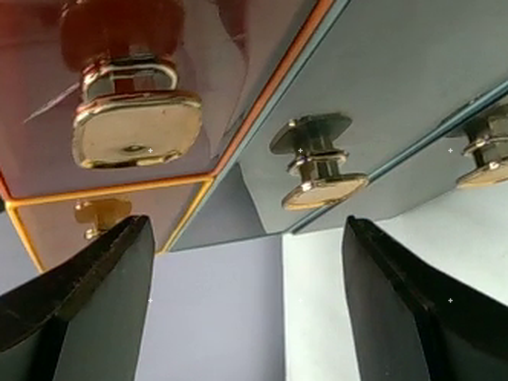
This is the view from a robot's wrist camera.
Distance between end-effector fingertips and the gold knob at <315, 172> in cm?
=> Approximately 5.5 cm.
